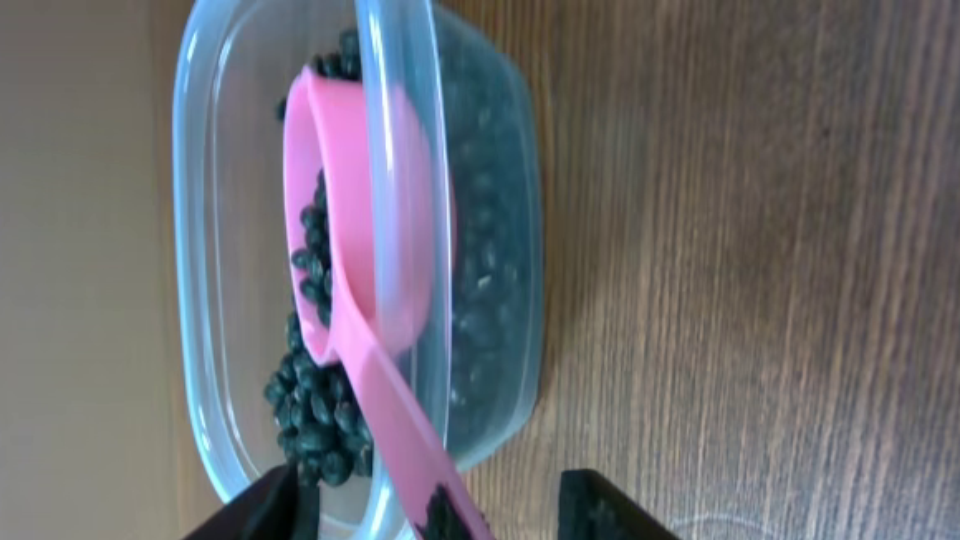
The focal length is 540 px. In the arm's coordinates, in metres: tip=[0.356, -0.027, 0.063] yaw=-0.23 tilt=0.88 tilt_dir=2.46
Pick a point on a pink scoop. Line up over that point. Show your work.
Pink scoop: at (326, 123)
Going straight down, the gripper lands at: (637, 411)
Offset right in the picture ~ -0.034 m
Offset up in the picture ~ 0.069 m
Picture right, in the arm's axes = (cos(yaw), sin(yaw)) = (cos(-0.23), sin(-0.23)) = (0.974, -0.228)
Picture up, in the arm's axes = (-sin(yaw), cos(yaw)) = (0.228, 0.974)
Move = offset right * picture right + offset up * picture up = -0.034 * (0.974, -0.228) + 0.069 * (0.228, 0.974) = (-0.017, 0.075) m
Target = tip + move = (0.356, -0.027) + (-0.017, 0.075) = (0.339, 0.048) m
Length of the move = sqrt((-0.017)**2 + 0.075**2) = 0.077 m
Lined up to begin with (within 0.02 m)? 0.077 >= 0.02, so no
